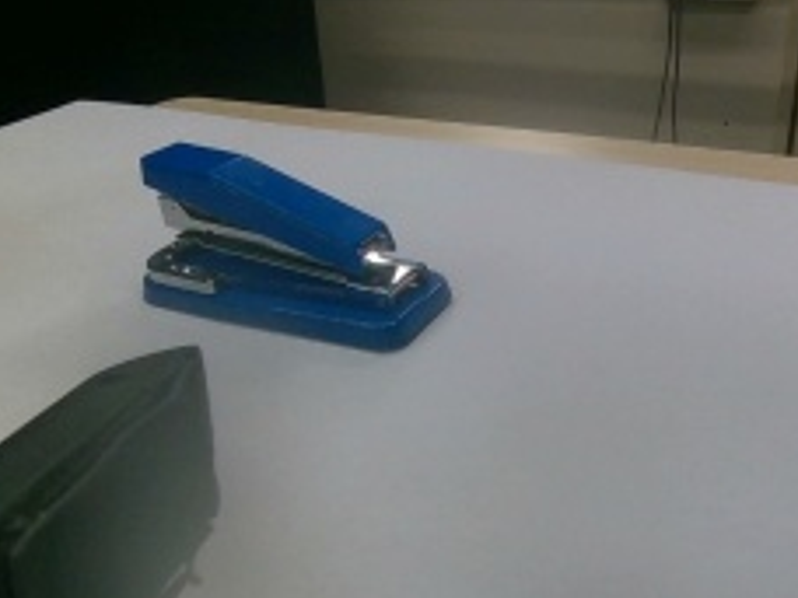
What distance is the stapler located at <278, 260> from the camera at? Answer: About 0.307m.
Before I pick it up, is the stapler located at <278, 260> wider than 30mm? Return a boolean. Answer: True
